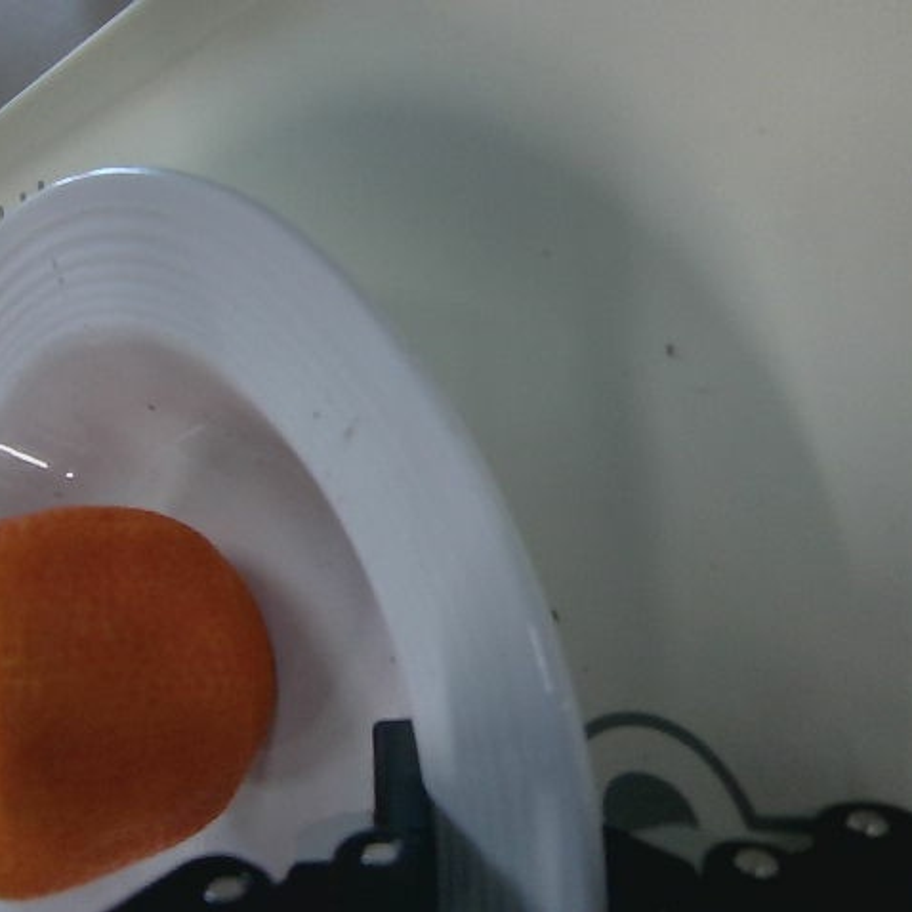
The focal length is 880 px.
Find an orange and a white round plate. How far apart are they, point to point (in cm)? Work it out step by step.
Orange: at (63, 714), depth ≈ 15.6 cm
White round plate: at (144, 344), depth ≈ 16.4 cm
Offset across the image ≈ 6.8 cm
Depth offset = 16.4 - 15.6 = 0.8 cm
Distance = √(offset across the image² + depth offset²) = √(6.8² + 0.8²) = 6.8 cm
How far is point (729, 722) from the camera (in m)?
0.134
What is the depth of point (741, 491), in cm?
13.1
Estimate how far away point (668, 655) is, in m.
0.140
